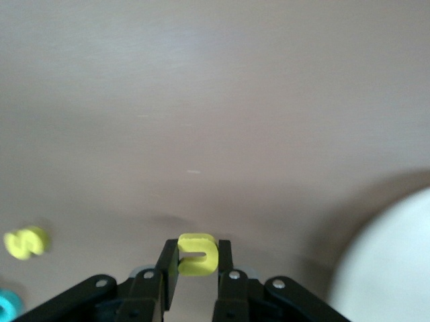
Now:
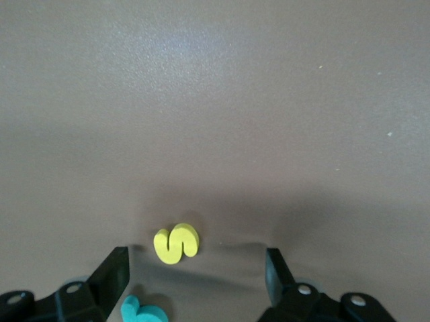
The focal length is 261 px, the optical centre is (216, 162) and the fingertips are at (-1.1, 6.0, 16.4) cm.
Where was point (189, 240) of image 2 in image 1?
[36, 242]
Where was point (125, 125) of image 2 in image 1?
out of view
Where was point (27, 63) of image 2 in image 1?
out of view
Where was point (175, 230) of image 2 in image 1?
[23, 232]
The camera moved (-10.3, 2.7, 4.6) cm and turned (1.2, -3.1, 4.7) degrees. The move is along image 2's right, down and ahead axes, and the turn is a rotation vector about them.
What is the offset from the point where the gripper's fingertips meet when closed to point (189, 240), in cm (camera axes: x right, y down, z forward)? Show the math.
Match in image 1: (36, 242)
Lens distortion: small
Without the rotation = (36, 242) rotated by (-1.2, 3.1, -4.7) degrees = (62, 259)
Parallax in x = 62 - 189 = -127 px
Pixels from centre = 62 - 216 = -154 px
Depth = (focal length * move right - pixels from centre * move ahead) / parallax = (261 * (-10.3) - (-154) * 4.6) / (-127) = (-2688.3 - (-708.4)) / (-127) = -1979.9 / (-127) = 15.6 cm
Right of the camera = (x - centre x) * depth / focal length = (189 - 216) * 15.6 / 261 = -1.6 cm
Down from the camera = (y - centre y) * depth / focal length = (240 - 162) * 15.6 / 261 = 4.7 cm
From the fingertips = (right, down, depth) - fingertips = (-1.6, 4.7, 15.6) - (-1.1, 6.0, 16.4) = (-0.5, -1.3, -0.8) cm
Between the fingers? maybe
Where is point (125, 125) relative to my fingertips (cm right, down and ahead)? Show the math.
Match in image 1: out of view, so can't triangulate
Depth ≈ 15.2 cm
Right of the camera = (x - centre x) * depth / focal length = (125 - 216) * 15.2 / 261 = -5.3 cm
Down from the camera = (y - centre y) * depth / focal length = (125 - 162) * 15.2 / 261 = -2.2 cm
From the fingertips = (right, down, depth) - fingertips = (-5.3, -2.2, 15.2) - (-1.1, 6.0, 16.4) = (-4.2, -8.2, -1.2) cm
Between the fingers? no
